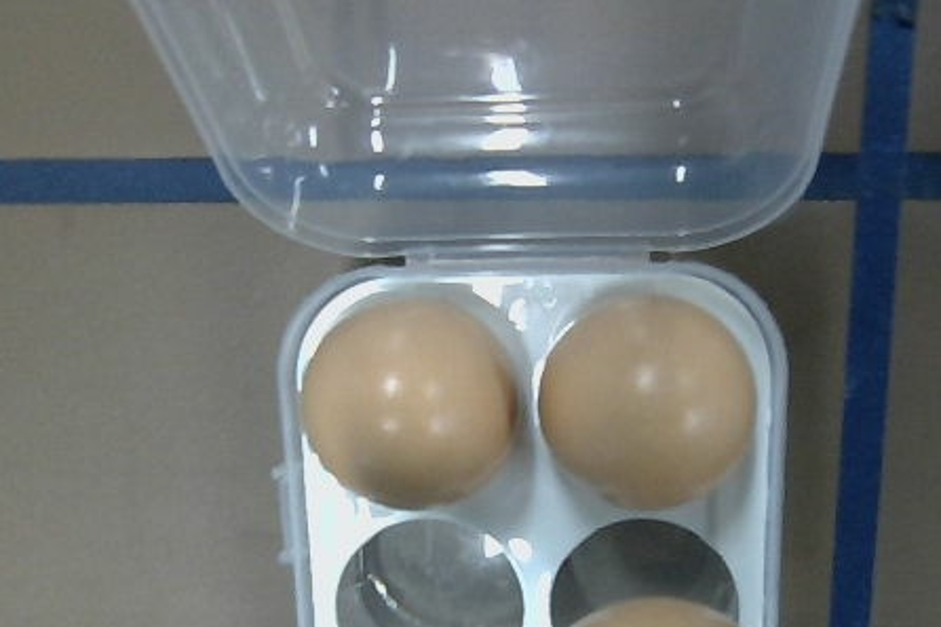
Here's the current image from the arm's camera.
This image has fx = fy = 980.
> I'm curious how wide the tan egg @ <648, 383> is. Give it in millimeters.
39 mm
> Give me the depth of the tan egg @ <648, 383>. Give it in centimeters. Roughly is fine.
17 cm
